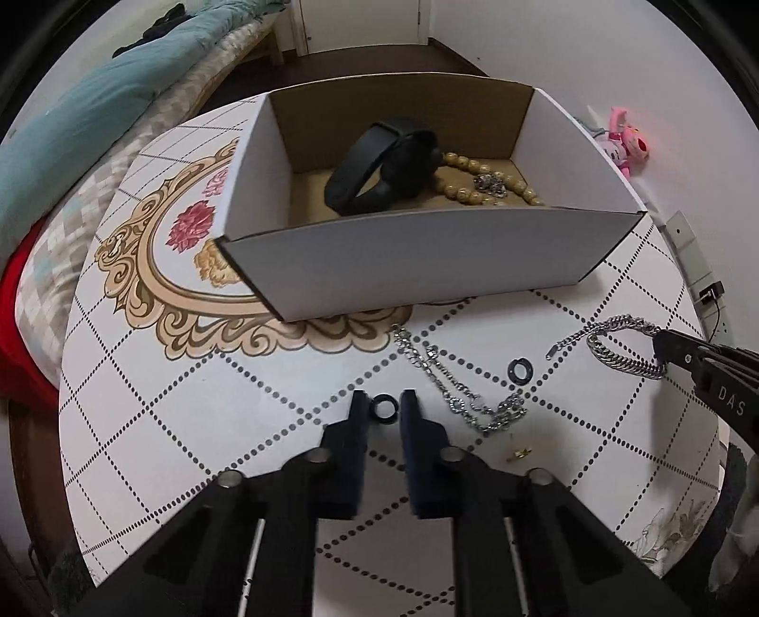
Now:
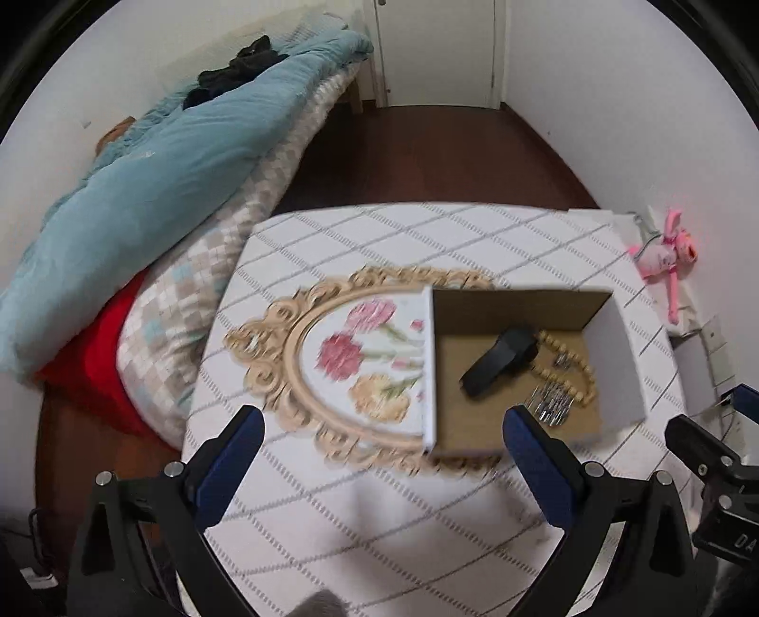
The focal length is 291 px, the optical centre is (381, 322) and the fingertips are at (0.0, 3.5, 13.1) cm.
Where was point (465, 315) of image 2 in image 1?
[328, 127]
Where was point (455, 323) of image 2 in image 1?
[318, 146]
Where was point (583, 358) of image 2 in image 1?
[519, 180]
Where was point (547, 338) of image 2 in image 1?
[459, 159]
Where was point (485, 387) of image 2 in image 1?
[355, 190]
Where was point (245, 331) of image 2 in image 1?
[112, 238]
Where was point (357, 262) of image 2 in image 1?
[227, 139]
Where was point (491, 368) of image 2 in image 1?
[360, 161]
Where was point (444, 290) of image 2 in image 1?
[285, 93]
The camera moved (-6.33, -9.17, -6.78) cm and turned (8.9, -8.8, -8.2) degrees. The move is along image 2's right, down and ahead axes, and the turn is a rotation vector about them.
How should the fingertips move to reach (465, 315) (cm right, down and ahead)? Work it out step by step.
Match in image 1: (328, 127)
Lens distortion: too large to triangulate
Depth ≈ 24.0 cm
Right of the camera ≈ 7.1 cm
Down from the camera ≈ -0.5 cm
From the fingertips = (right, down, depth) - fingertips = (7.1, -0.5, 24.0) - (0.0, 3.5, 13.1) = (7.1, -4.0, 10.9) cm
Between the fingers? no
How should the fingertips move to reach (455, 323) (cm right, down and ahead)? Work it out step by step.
Match in image 1: (318, 146)
Lens distortion: too large to triangulate
Depth ≈ 25.0 cm
Right of the camera = (x - centre x) * depth / focal length = (455 - 381) * 25.0 / 291 = 6.4 cm
Down from the camera = (y - centre y) * depth / focal length = (323 - 322) * 25.0 / 291 = 0.1 cm
From the fingertips = (right, down, depth) - fingertips = (6.4, 0.1, 25.0) - (0.0, 3.5, 13.1) = (6.4, -3.4, 11.9) cm
Between the fingers? no
